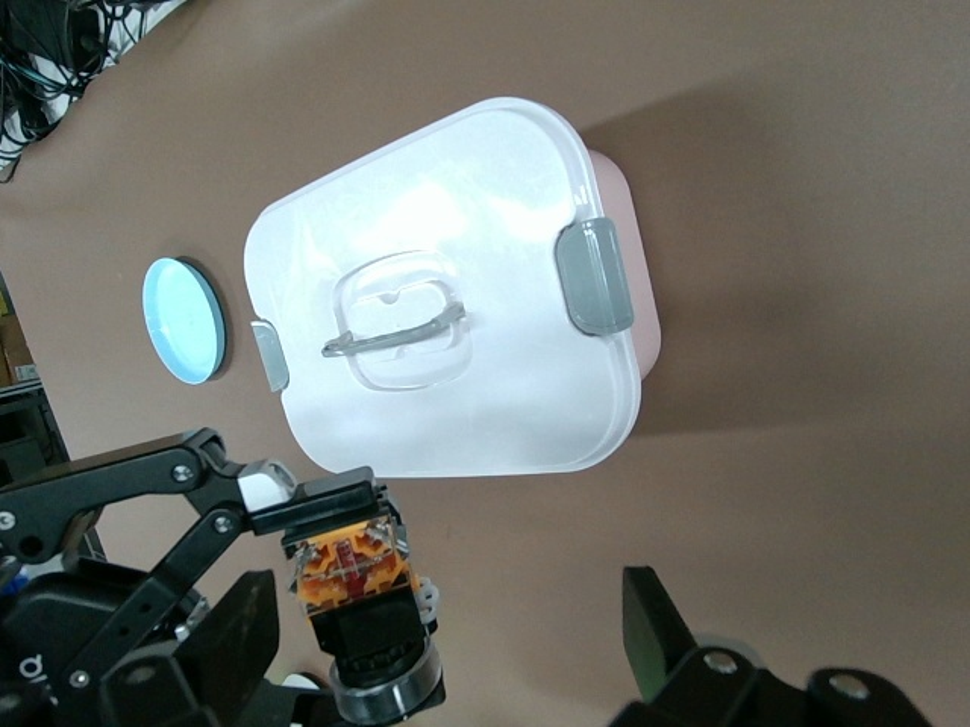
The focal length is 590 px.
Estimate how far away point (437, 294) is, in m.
0.400
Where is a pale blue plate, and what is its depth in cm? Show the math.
Location: (179, 303)
Edges: (163, 258), (204, 381)
Span in pixels = sqrt((204 - 163)**2 + (381 - 258)**2) = 130 px
Actual span ~ 18.4 cm
Distance from the camera = focal length * actual span / span in pixels = 590 * 18.4 / 130 = 83.5 cm
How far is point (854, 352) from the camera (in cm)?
40.6
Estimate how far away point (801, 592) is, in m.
0.466
